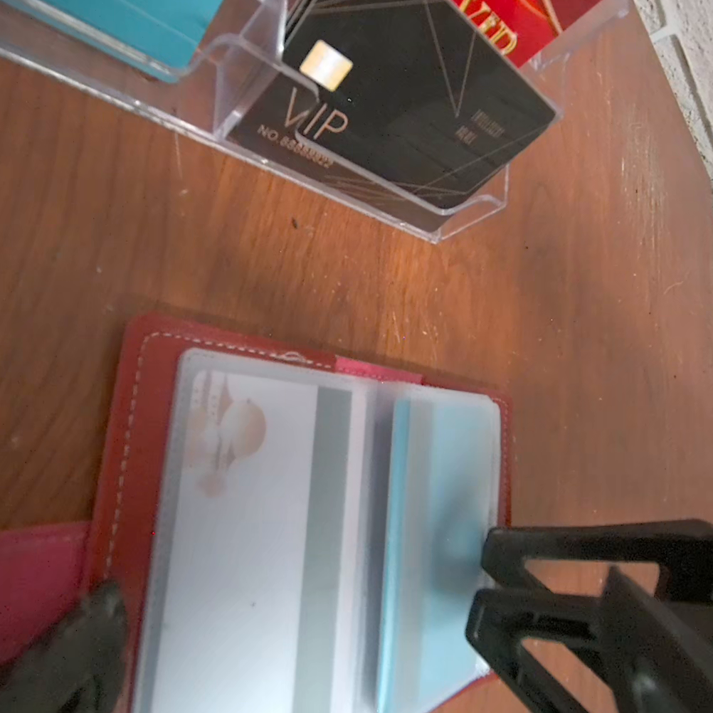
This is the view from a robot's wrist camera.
### Should the gripper move to the right or to the left in order to pull away from the black credit card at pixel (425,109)?
left

### Looking at the photo, should the gripper move up or down to increase its distance from the black credit card?
down

